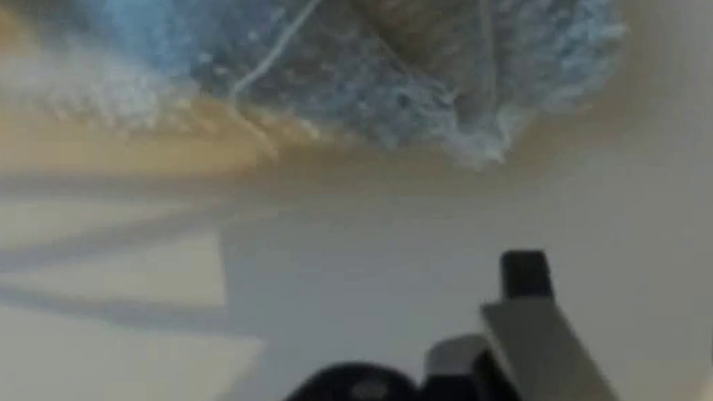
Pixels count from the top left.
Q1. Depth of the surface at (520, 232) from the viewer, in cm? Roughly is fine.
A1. 22 centimeters

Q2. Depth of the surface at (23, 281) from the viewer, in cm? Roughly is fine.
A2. 24 centimeters

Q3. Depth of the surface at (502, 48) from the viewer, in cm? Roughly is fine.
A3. 18 centimeters

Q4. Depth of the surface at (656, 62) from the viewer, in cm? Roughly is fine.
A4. 19 centimeters

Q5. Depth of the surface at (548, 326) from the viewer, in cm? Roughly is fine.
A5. 13 centimeters

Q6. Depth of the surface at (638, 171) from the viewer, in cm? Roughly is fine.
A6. 21 centimeters

